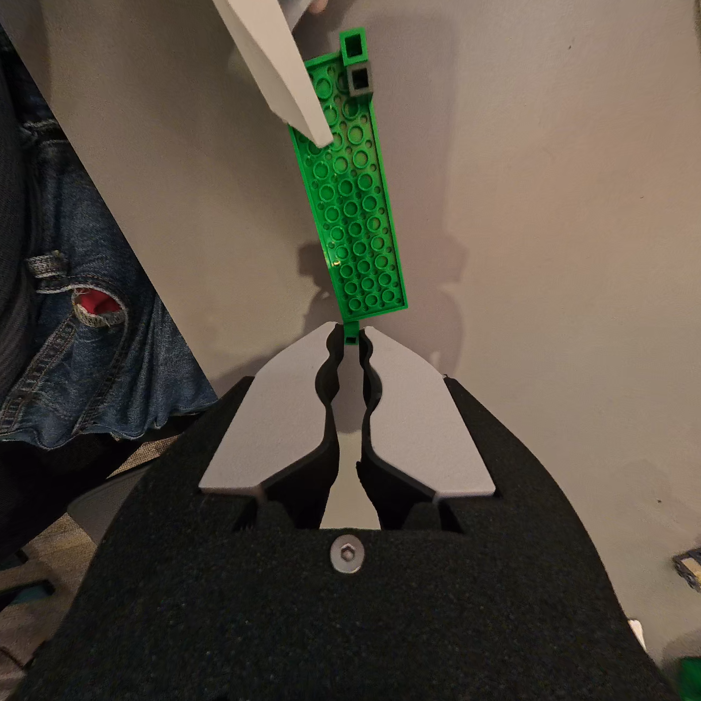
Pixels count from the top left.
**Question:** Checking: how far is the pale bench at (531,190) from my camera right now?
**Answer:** Maybe 15.6cm.

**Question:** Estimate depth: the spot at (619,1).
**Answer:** Close to 13.1cm.

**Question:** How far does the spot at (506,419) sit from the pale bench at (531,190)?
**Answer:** Looks like 13.8cm.

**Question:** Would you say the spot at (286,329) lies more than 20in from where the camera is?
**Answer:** nope

